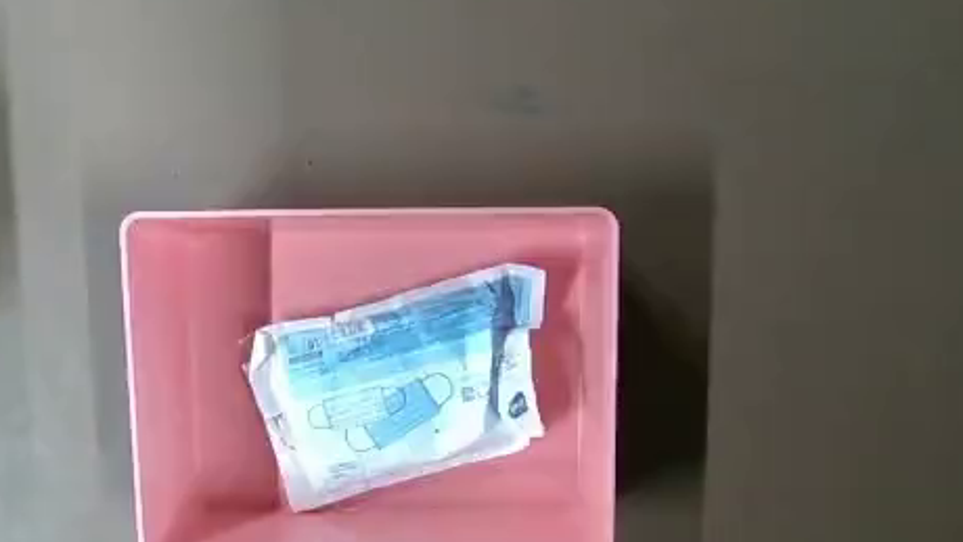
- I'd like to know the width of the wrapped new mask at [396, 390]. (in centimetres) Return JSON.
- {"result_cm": 13.5}
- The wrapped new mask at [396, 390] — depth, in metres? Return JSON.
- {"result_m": 0.605}
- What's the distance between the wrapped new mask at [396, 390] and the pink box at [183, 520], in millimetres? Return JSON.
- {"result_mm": 187}
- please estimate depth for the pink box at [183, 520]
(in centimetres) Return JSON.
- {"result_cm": 60.4}
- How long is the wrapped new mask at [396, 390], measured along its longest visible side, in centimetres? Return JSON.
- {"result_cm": 21.0}
